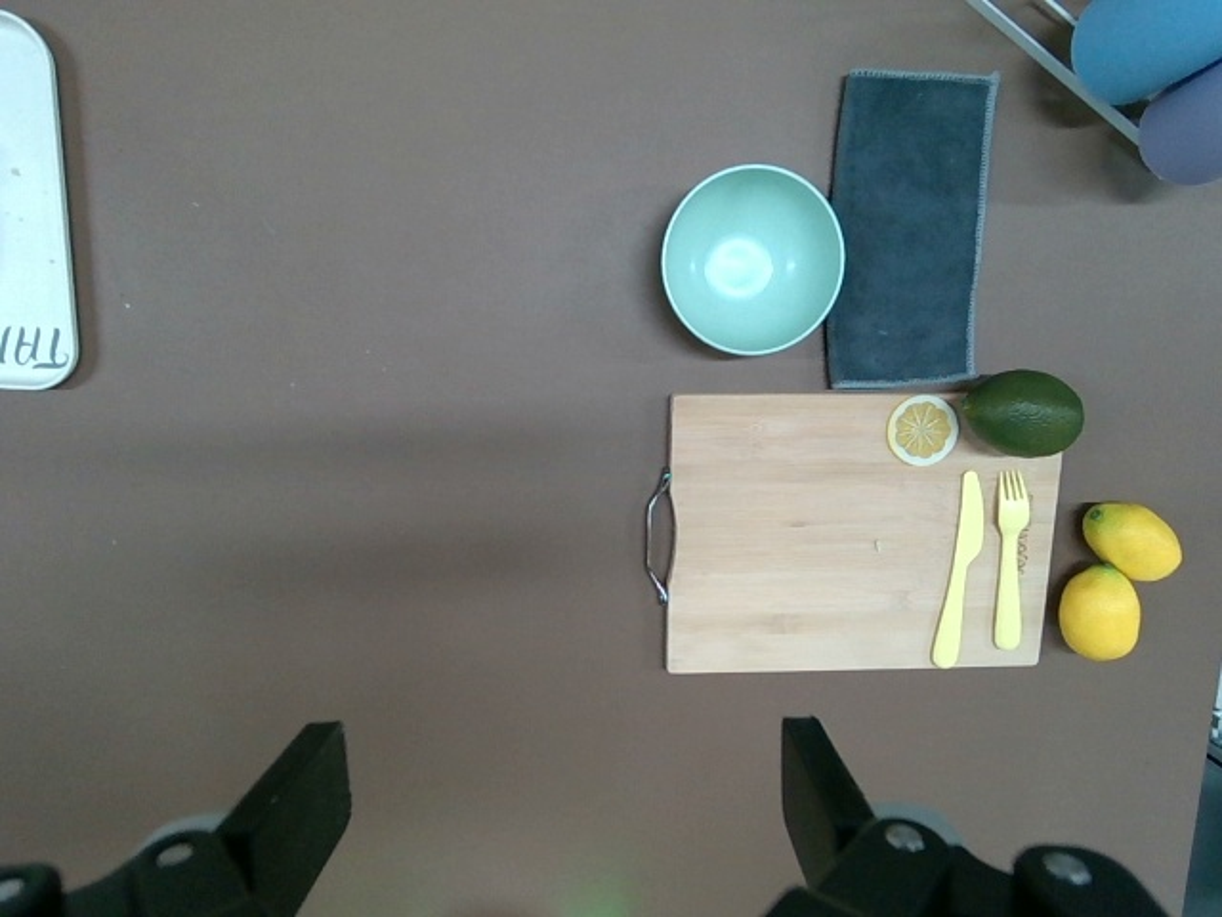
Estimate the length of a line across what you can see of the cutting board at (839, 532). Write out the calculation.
Actual size ≈ 32.2 cm
Opposite edges: (674, 532), (1053, 532)
Apparent size = 1053 - 674 = 379 px
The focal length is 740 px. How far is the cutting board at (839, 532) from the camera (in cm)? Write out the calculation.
Distance from the camera = focal length * actual size / apparent size = 740 * 32.2 / 379 = 62.9 cm
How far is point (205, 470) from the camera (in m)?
0.59
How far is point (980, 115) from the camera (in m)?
0.56
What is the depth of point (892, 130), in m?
0.56
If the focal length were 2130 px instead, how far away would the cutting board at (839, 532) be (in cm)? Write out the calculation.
Distance from the camera = focal length * actual size / apparent size = 2130 * 32.2 / 379 = 181.0 cm
